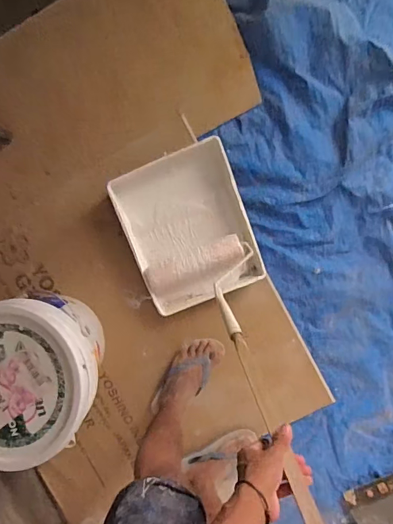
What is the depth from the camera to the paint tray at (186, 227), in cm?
103.6
